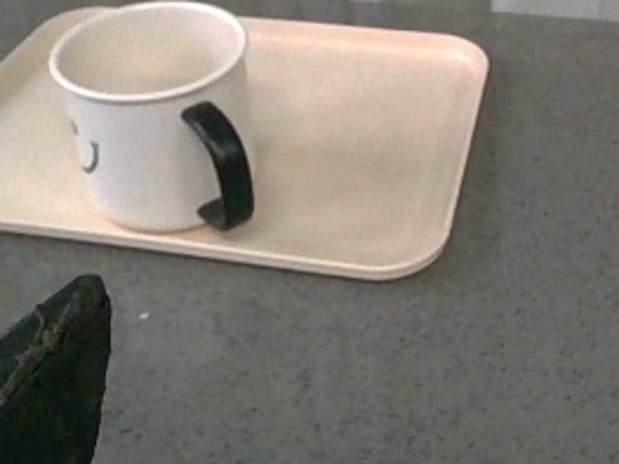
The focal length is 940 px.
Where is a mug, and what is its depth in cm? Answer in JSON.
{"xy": [168, 62], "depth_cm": 50.2}
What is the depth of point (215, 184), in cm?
46.2
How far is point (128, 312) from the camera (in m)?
0.43
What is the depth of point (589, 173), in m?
0.52
